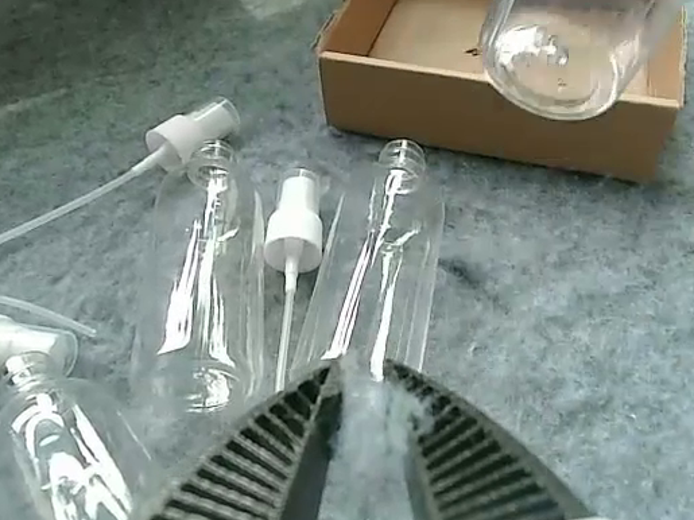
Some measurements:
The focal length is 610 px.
* **the cardboard box at [399, 63] camera distance:** 26.1 centimeters.
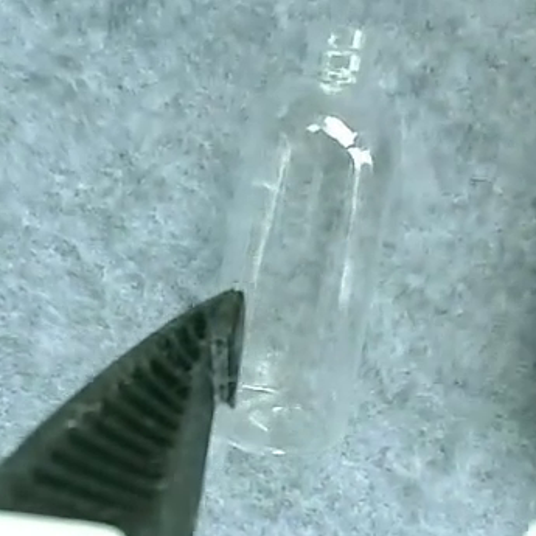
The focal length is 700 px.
* **the bottle at [317, 168] camera distance:** 20.9 centimeters.
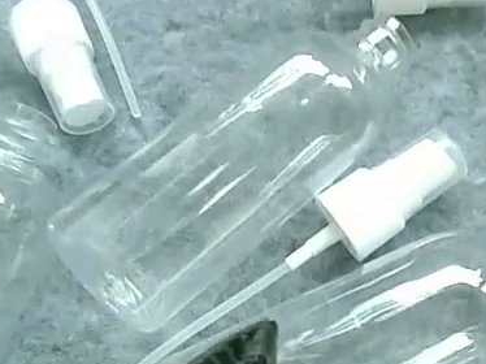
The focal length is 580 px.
* **the bottle at [179, 213] camera distance:** 18.6 centimeters.
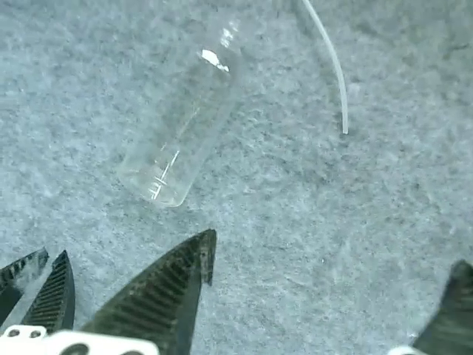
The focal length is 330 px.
* **the bottle at [160, 166] camera distance:** 21.9 centimeters.
